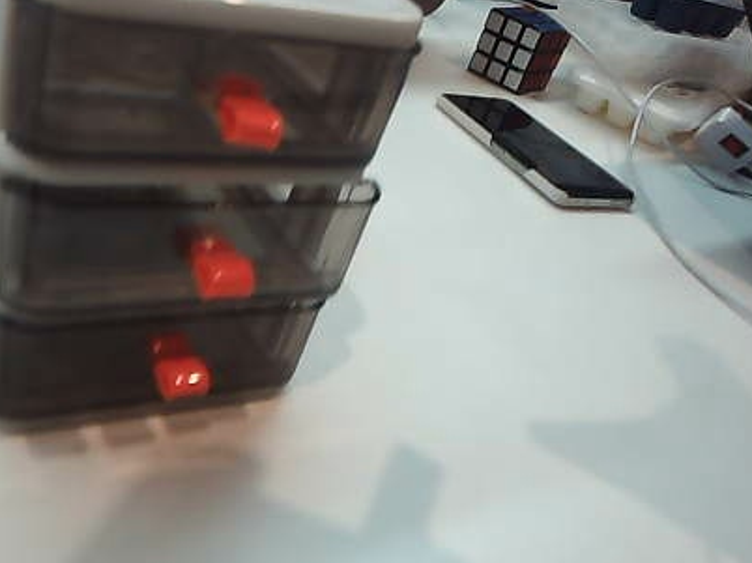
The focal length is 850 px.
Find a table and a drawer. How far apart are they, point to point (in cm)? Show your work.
Table: at (534, 476), depth ≈ 35.6 cm
Drawer: at (143, 159), depth ≈ 25.2 cm
Offset across the image ≈ 18.9 cm
Depth offset = 35.6 − 25.2 = 10.4 cm
Total distance = √(offset across the image² + depth offset²) = √(18.9² + 10.4²) = 21.6 cm
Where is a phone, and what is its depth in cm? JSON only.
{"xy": [534, 152], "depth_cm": 64.8}
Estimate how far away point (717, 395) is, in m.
0.448
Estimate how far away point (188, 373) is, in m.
0.302
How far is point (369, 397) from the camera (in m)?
0.372
